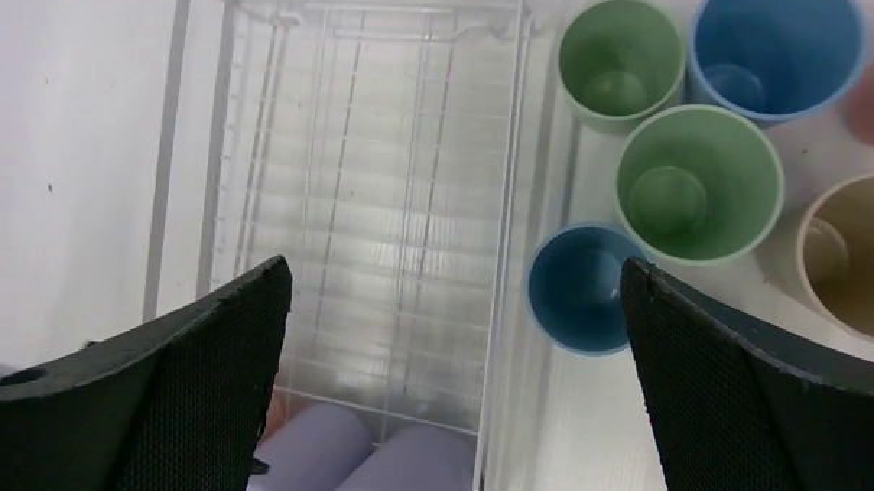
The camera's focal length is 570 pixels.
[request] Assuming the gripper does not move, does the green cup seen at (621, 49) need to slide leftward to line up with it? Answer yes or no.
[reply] Yes
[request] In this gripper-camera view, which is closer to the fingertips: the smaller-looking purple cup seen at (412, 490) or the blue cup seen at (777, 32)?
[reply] The smaller-looking purple cup
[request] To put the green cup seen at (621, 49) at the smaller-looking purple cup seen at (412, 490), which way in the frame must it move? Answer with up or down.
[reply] Down
